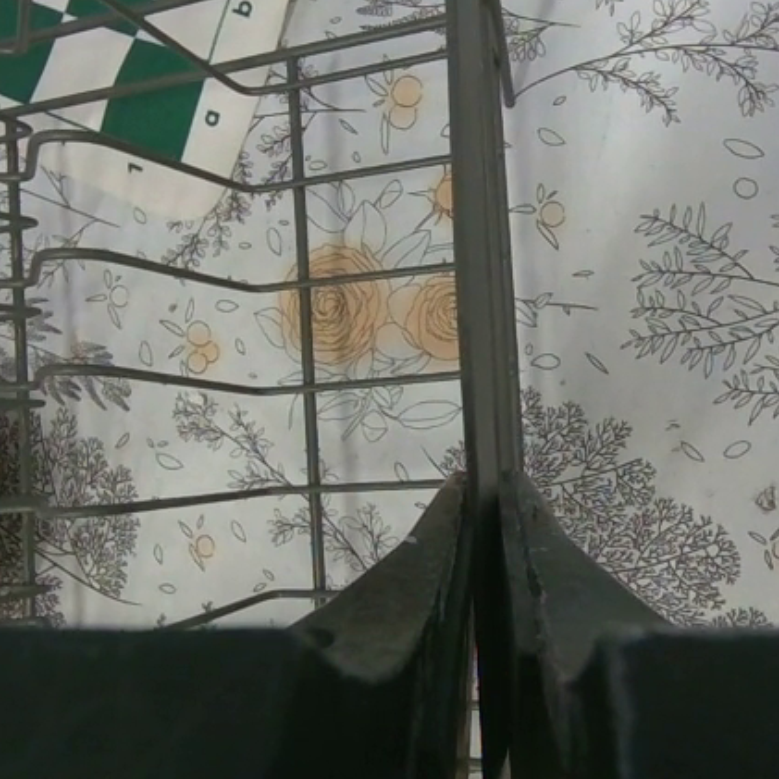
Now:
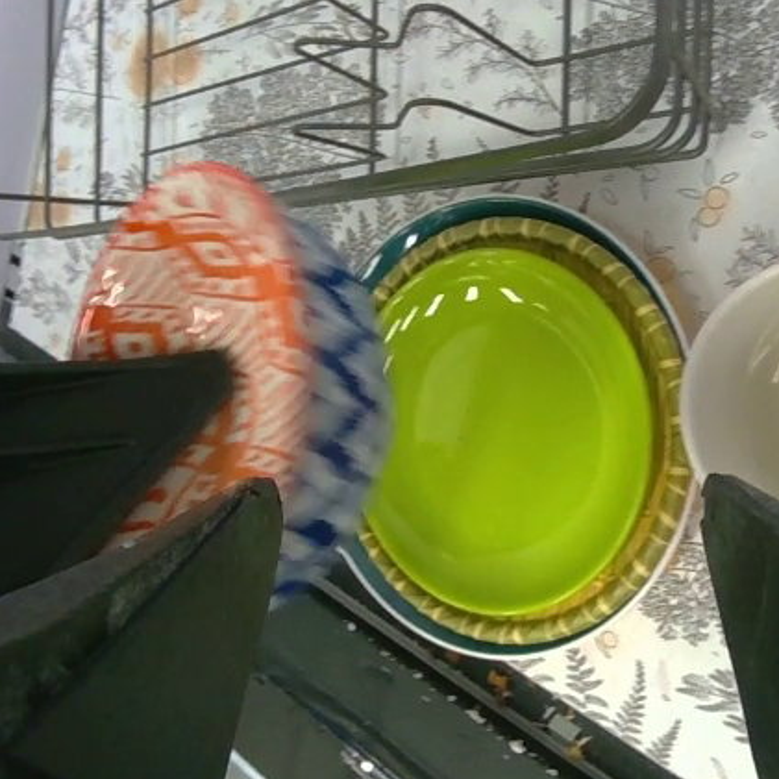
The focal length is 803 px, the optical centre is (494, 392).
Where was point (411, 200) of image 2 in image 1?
hidden
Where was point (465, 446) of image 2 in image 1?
out of view
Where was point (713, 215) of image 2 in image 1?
out of view
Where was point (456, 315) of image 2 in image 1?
out of view
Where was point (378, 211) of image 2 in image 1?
hidden
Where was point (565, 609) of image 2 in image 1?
out of view
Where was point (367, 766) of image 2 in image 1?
out of view
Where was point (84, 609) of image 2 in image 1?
on the gripper
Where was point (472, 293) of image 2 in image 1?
out of view
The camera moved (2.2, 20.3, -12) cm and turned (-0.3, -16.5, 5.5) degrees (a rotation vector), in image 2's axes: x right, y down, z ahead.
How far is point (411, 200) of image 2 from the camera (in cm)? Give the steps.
Match in image 1: hidden, so can't triangulate
Depth by eye ≈ 41.1 cm
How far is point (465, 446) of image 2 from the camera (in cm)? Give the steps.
Match in image 1: out of view, so can't triangulate
Depth by eye ≈ 35.5 cm
